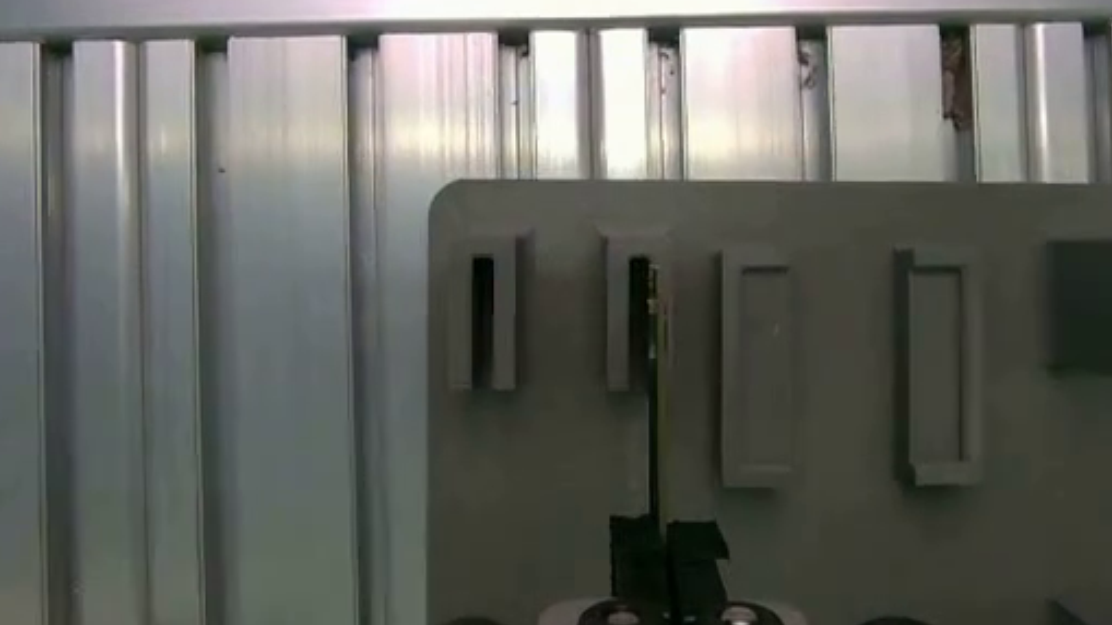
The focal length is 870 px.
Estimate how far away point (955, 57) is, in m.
0.24
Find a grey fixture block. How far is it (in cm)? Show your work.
Pixel: (938, 280)
Edge pixels: (937, 249), (941, 485)
Size in the image = √((941 − 937)² + (485 − 249)²) = 236 px
Real size ≈ 5.8 cm
Depth = focal length × real size / size in the image = 870 × 5.8 / 236 = 21.4 cm
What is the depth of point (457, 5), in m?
0.23
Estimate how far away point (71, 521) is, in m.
0.22
